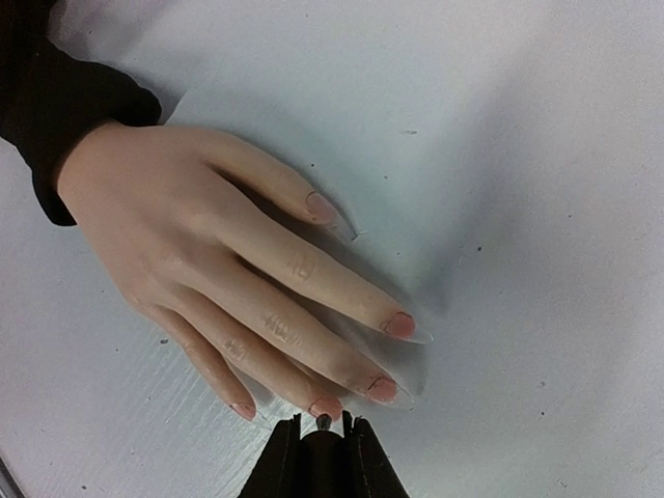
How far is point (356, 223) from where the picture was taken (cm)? 14.8
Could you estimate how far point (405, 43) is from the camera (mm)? 157
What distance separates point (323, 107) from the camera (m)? 0.159
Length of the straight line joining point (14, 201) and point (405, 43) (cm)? 29.4
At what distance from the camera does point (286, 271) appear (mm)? 124
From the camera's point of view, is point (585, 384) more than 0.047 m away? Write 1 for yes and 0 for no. 1
